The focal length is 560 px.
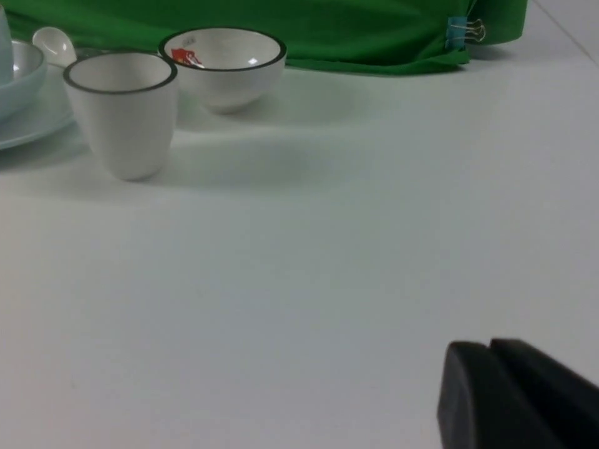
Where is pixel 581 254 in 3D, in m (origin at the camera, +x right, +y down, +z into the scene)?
(0.185, 0.020, 0.380)

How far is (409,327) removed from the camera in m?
0.317

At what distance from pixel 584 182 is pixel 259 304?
0.290 meters

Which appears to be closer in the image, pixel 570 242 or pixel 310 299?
pixel 310 299

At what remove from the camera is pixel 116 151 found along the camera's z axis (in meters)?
0.394

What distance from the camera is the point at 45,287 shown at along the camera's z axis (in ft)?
1.064

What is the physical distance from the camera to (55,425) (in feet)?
0.832

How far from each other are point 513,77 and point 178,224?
424mm

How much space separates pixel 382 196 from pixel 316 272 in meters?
0.104

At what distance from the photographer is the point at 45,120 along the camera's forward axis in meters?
0.460

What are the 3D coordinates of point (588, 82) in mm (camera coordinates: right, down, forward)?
(309, -152, 621)

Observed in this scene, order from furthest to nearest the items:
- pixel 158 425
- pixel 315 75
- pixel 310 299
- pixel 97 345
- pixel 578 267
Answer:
pixel 315 75
pixel 578 267
pixel 310 299
pixel 97 345
pixel 158 425

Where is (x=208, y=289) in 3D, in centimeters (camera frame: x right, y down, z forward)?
(-5.4, 3.9, 33.2)

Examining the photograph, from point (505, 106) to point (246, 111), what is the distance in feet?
0.828

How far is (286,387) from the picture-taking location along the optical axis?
10.98 inches

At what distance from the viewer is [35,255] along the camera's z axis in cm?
34.8

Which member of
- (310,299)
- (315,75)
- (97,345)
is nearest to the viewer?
(97,345)

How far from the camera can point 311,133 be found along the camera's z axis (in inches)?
19.68

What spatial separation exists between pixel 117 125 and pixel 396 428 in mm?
257

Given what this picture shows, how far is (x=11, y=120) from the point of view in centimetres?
46.0

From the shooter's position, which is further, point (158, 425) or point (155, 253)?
point (155, 253)

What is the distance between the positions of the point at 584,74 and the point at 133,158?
1.658ft

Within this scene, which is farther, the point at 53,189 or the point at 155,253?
the point at 53,189
